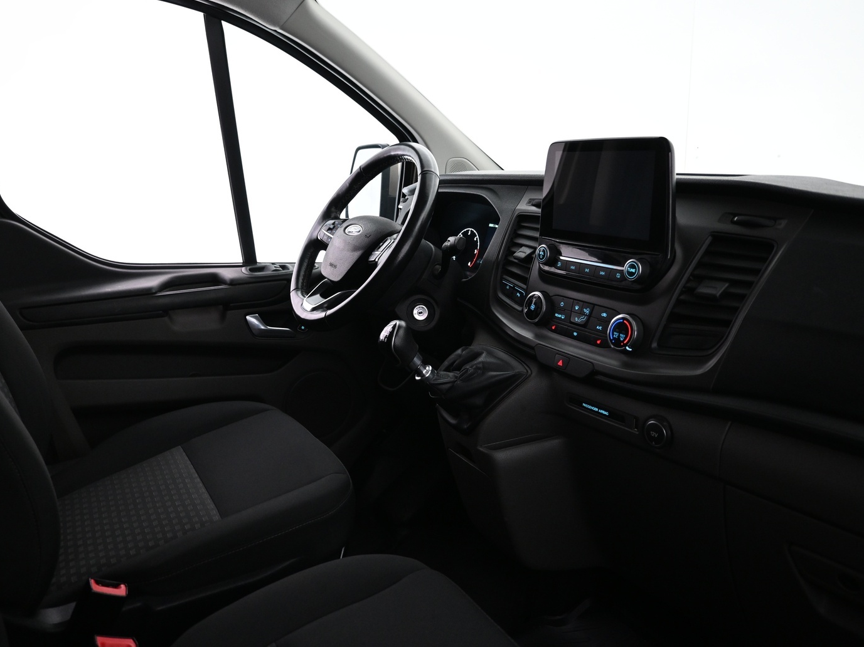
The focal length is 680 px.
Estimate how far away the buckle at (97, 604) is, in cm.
82.5
